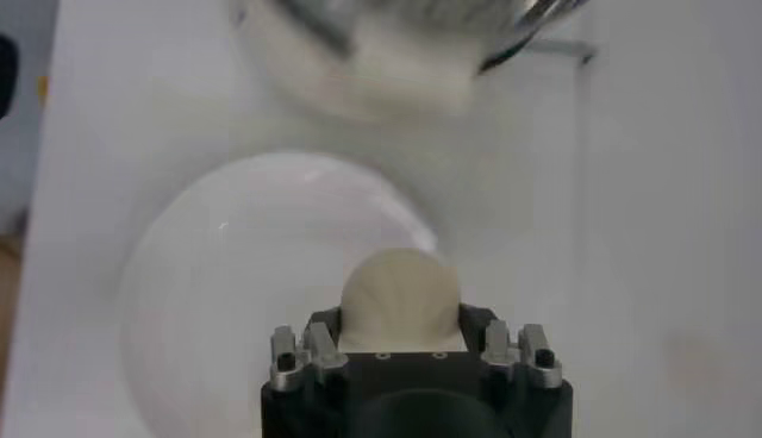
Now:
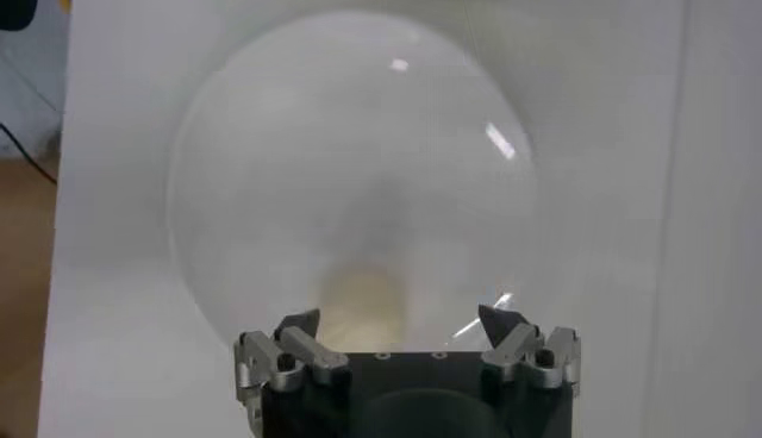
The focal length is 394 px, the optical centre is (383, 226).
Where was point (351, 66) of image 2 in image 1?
[281, 192]
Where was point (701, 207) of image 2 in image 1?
[606, 285]
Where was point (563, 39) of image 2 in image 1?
[473, 151]
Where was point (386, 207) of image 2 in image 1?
[316, 309]
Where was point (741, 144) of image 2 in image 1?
[637, 227]
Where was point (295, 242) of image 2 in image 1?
[233, 346]
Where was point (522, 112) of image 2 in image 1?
[437, 216]
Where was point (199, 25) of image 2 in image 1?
[149, 166]
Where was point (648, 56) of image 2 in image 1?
[549, 159]
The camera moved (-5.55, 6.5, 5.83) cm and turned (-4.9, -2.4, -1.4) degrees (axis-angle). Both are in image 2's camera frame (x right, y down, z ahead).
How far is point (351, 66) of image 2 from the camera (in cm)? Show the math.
Match in image 1: (281, 192)
Lens distortion: small
With the camera's turn undone = (281, 192) rotated by (4.9, 2.4, 1.4) degrees = (299, 156)
Parallax in y = 156 − 66 = 90 px
Pixels from centre = 156 − 226 = -70 px
Depth = (focal length × move down − pixels from centre × move ahead) / parallax = (394 × 6.5 − (-70) × 5.83) / 90 = (2561 − (-408.1)) / 90 = 2969.1 / 90 = 33.0 cm
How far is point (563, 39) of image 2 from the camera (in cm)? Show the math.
Match in image 1: (473, 151)
Lens distortion: small
With the camera's turn undone = (473, 151) rotated by (4.9, 2.4, 1.4) degrees = (495, 117)
Parallax in y = 117 − 39 = 78 px
Pixels from centre = 117 − 226 = -109 px
Depth = (focal length × move down − pixels from centre × move ahead) / parallax = (394 × 6.5 − (-109) × 5.83) / 78 = (2561 − (-635.47)) / 78 = 3196.47 / 78 = 41.0 cm
